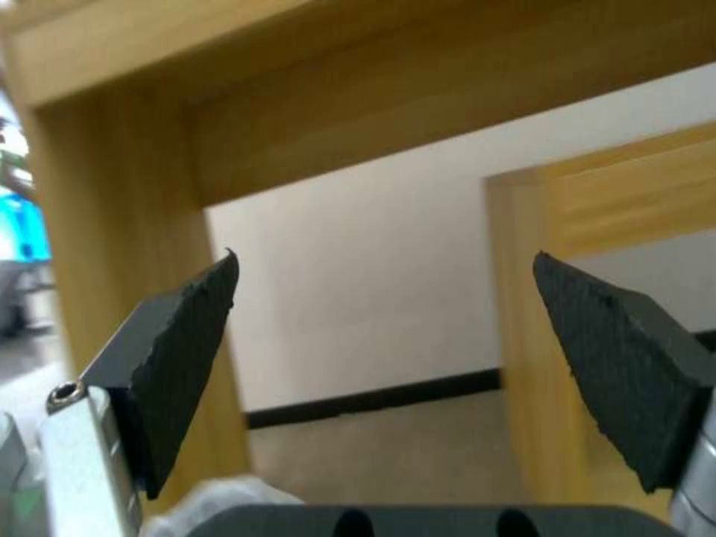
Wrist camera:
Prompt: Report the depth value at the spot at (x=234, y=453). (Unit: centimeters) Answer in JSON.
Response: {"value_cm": 90}

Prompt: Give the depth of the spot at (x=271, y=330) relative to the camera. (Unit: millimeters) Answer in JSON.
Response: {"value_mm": 1209}

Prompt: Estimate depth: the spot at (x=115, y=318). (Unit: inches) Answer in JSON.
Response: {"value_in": 23}

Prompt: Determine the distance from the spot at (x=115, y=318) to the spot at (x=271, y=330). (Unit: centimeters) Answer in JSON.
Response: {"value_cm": 64}

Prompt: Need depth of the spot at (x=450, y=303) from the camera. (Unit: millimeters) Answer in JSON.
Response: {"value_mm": 1125}

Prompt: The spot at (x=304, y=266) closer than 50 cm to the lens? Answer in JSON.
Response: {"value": false}

